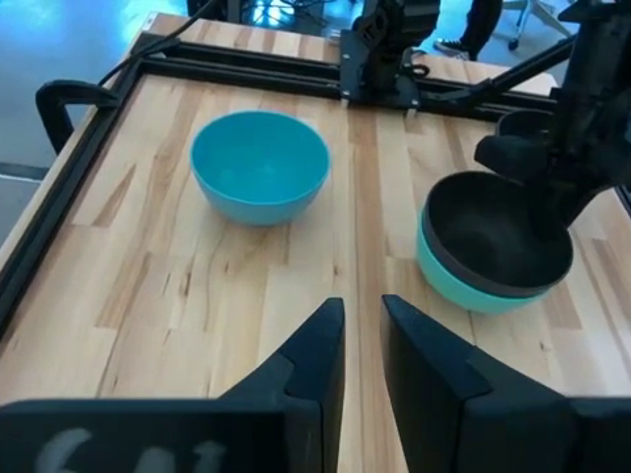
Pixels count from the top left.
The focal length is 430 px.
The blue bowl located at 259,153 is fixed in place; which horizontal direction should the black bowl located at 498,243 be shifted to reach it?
left

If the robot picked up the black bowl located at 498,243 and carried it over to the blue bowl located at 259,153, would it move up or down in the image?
up

